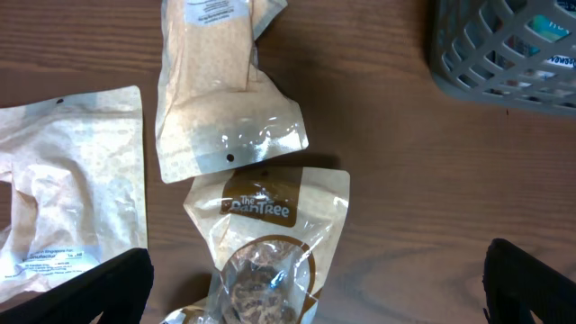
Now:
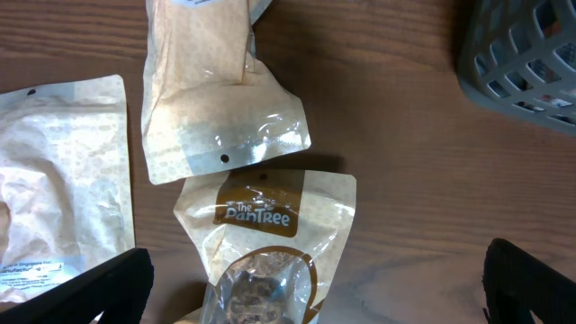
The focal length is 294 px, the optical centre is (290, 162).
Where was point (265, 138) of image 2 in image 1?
[267, 138]
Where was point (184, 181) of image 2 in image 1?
[193, 179]
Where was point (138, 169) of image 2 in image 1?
[151, 169]
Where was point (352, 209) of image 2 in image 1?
[346, 201]
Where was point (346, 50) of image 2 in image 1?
[339, 62]
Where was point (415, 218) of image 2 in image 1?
[407, 213]
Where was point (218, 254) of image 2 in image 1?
[223, 241]
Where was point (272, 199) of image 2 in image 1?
[273, 193]
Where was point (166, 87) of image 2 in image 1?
[179, 95]
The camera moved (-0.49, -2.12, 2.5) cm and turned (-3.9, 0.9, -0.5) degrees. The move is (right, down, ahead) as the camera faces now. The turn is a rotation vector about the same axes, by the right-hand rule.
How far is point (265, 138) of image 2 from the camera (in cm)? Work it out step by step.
Same point in image 1: (267, 138)
Lens distortion: small
With the camera's turn undone = (267, 138) rotated by (3.9, -0.9, 0.5) degrees = (262, 117)
Shift in y = 117 − 138 = -21 px
Pixels from centre = 117 − 162 = -45 px
Depth = (focal length × move down − pixels from centre × move ahead) / shift = (294 × (-2.12) − (-45) × 2.5) / (-21) = (-623.28 − (-112.5)) / (-21) = -510.78 / (-21) = 24.3 cm
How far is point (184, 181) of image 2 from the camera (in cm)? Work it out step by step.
Same point in image 1: (193, 179)
Lens distortion: small
With the camera's turn undone = (193, 179) rotated by (3.9, -0.9, 0.5) degrees = (188, 158)
Shift in y = 158 − 181 = -23 px
Pixels from centre = 158 − 162 = -4 px
Depth = (focal length × move down − pixels from centre × move ahead) / shift = (294 × (-2.12) − (-4) × 2.5) / (-23) = (-623.28 − (-10)) / (-23) = -613.28 / (-23) = 26.7 cm
